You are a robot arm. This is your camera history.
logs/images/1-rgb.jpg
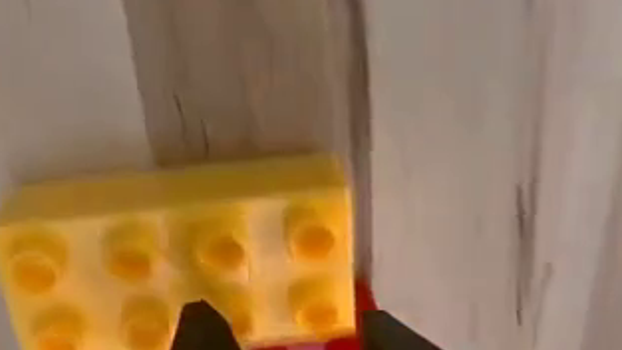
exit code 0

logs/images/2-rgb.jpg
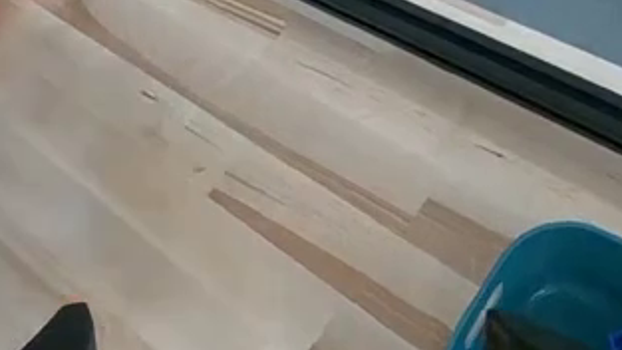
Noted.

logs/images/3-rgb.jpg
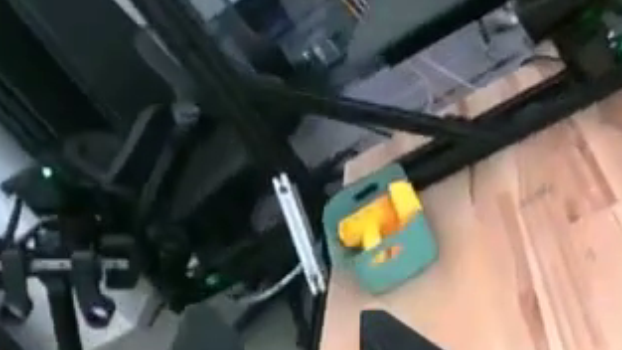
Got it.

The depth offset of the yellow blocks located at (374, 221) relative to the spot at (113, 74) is -204 cm.
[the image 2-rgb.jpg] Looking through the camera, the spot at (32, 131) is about 47 cm away.
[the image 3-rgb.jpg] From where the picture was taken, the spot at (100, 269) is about 78 cm away.
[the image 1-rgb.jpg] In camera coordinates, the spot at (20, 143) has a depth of 12 cm.
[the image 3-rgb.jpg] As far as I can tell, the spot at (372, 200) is 74 cm from the camera.
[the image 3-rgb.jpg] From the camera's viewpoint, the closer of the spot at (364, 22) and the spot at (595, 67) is the spot at (595, 67).
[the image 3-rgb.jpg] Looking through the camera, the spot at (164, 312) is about 316 cm away.
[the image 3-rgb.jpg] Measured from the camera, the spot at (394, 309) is 63 cm away.
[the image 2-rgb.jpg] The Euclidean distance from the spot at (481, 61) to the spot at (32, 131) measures 31 cm.
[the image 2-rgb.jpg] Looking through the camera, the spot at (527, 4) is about 134 cm away.
